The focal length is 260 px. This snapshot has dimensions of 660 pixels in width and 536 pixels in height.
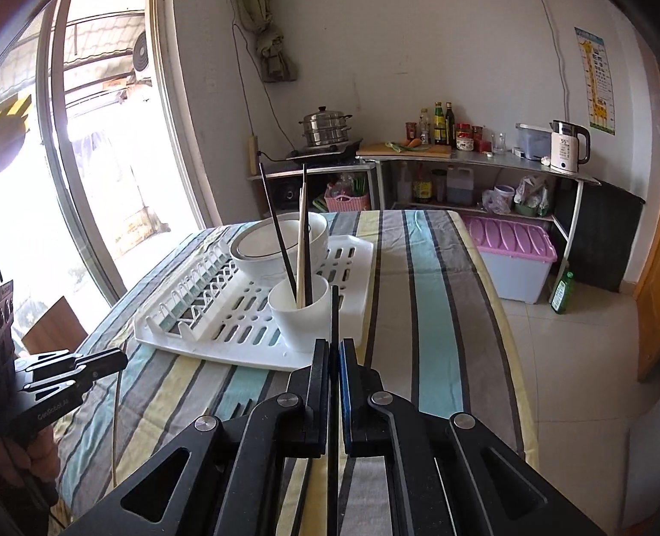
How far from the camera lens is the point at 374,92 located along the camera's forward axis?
1.315 meters

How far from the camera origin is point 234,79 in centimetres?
114.0

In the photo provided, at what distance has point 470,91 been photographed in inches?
42.30

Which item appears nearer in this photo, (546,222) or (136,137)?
(546,222)

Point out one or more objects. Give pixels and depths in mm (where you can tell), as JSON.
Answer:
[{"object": "black chopstick", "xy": [334, 319]}, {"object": "white utensil cup", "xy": [303, 319], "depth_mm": 255}, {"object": "pink-lidded bin", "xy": [513, 249], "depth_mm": 1026}]

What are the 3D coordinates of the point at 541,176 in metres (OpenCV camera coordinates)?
(1.089, -0.490, 0.981)

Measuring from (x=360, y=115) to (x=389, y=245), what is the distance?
4.333 feet

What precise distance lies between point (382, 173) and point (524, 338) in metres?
1.035

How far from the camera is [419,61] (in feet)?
3.609

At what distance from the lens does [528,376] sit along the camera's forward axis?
0.795m

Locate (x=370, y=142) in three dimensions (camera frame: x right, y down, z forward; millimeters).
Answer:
(249, -779, 1495)

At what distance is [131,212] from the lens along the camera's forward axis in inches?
110.29

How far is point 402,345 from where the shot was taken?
0.279 m

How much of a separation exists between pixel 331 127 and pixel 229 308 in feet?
3.937

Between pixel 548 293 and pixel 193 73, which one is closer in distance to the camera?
pixel 193 73

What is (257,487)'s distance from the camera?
0.128 ft

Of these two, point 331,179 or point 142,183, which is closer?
point 331,179

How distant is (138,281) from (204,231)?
0.257m
